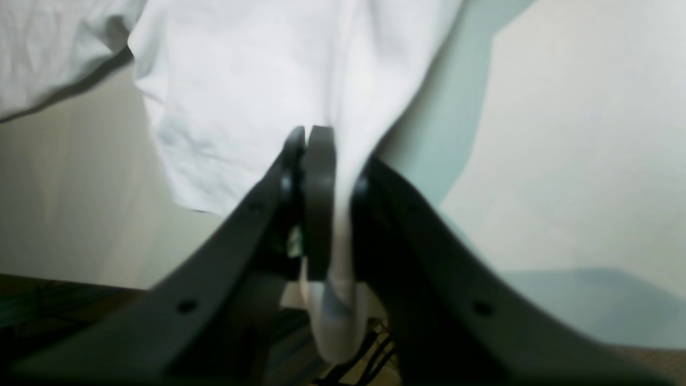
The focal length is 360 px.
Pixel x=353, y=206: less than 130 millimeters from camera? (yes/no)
yes
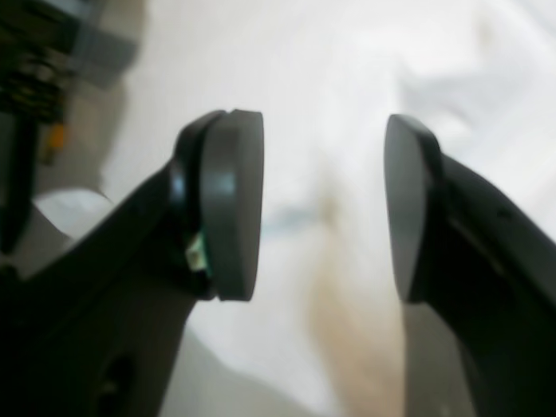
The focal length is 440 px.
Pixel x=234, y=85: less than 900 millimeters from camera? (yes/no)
yes
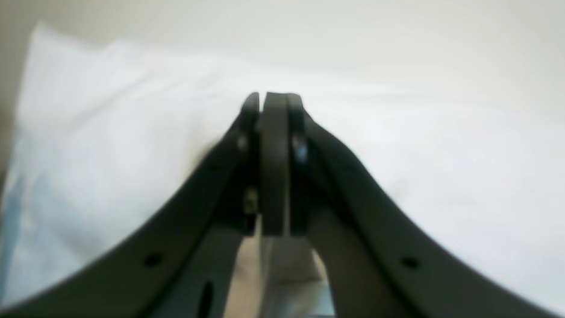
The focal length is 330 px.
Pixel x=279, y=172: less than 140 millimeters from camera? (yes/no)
yes
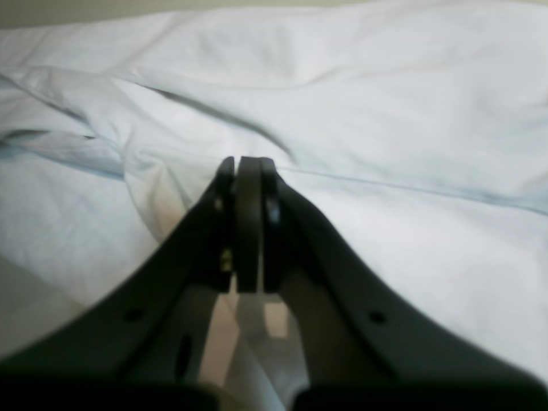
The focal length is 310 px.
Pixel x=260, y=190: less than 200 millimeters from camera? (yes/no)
yes
